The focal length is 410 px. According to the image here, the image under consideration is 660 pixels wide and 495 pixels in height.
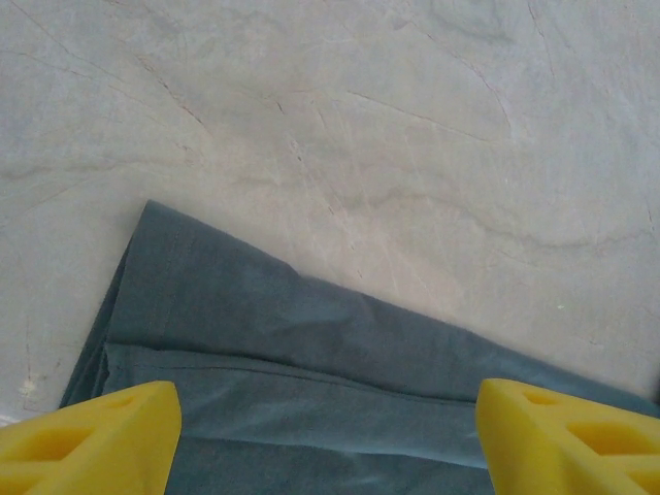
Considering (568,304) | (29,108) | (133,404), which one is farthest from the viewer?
(568,304)

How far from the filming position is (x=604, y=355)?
12.20 inches

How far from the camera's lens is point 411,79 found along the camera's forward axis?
0.763 feet

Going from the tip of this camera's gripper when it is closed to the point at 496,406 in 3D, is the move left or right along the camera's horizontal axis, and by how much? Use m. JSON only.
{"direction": "right", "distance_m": 0.035}

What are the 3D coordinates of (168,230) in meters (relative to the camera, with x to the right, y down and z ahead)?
(-0.070, -0.008, 0.182)

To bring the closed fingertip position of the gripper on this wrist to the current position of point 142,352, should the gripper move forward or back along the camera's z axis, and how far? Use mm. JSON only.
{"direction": "forward", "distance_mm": 83}

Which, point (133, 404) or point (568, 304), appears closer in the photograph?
point (133, 404)

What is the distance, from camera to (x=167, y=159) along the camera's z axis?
18.6 cm

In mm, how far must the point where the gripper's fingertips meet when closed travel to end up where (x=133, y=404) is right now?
41

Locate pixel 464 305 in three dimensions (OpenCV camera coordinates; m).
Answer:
(0.089, 0.036, 0.256)

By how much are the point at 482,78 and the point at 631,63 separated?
5.85 inches

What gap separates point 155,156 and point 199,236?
0.137 feet

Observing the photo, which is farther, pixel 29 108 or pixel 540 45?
pixel 540 45

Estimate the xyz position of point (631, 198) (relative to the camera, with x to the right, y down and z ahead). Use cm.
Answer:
(24.0, -3.9, 31.2)

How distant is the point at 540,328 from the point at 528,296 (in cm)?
2.7

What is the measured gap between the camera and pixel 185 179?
0.19 m

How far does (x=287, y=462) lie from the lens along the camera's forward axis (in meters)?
0.21

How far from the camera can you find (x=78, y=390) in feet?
0.57

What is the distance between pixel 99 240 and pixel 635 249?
37.4 cm

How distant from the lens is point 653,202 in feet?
1.06

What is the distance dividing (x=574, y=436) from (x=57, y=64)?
21.4 cm

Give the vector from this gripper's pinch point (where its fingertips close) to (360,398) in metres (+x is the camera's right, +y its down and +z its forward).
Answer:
(0.019, 0.047, 0.130)

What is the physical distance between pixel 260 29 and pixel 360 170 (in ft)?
0.28

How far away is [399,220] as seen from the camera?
9.23 inches

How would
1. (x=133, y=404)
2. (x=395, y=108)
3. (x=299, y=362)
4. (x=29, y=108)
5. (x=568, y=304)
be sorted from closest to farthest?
(x=133, y=404), (x=29, y=108), (x=299, y=362), (x=395, y=108), (x=568, y=304)

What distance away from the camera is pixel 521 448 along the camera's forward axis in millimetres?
74

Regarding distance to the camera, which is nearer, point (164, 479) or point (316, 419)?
point (164, 479)
